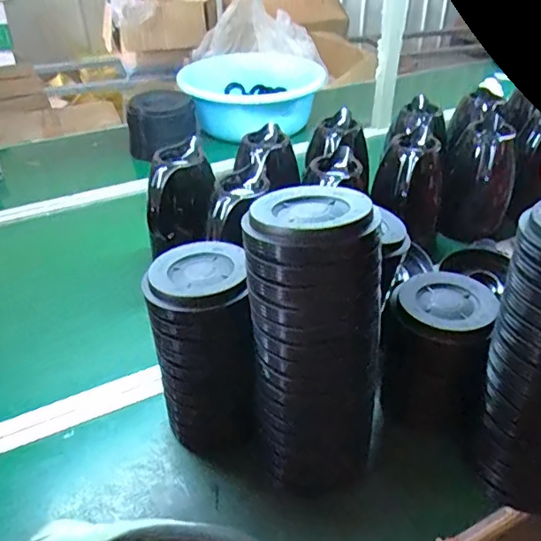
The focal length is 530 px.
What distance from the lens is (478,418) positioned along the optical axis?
1.890 ft

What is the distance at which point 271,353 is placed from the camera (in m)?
0.525

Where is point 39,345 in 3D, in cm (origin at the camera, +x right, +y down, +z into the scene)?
(-33.4, 10.8, 76.5)

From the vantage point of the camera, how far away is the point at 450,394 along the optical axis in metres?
0.588

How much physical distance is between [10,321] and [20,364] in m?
0.118

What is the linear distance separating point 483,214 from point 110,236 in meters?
0.728

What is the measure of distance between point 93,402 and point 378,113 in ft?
3.495

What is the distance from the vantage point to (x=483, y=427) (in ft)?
1.879

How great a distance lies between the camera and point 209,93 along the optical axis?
1.478 meters

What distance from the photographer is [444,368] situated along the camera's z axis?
589 mm

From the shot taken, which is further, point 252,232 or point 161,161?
point 161,161

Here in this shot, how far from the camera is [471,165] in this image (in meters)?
0.919

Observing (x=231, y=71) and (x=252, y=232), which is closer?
(x=252, y=232)

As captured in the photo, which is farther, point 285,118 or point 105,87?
point 105,87

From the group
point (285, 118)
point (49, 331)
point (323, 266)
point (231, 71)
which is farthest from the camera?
point (231, 71)

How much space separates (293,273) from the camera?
18.15 inches

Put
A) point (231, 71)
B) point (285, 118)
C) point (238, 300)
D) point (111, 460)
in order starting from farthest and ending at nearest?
point (231, 71) > point (285, 118) > point (111, 460) > point (238, 300)

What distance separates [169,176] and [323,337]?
42.0cm

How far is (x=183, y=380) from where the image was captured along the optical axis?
593mm

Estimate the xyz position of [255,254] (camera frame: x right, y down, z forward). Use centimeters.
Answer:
(-1.4, -1.5, 47.3)

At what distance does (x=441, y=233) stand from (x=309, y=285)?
0.585m

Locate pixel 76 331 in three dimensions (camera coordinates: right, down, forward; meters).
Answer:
(-0.287, 0.091, 0.782)

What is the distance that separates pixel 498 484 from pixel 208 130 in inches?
40.62
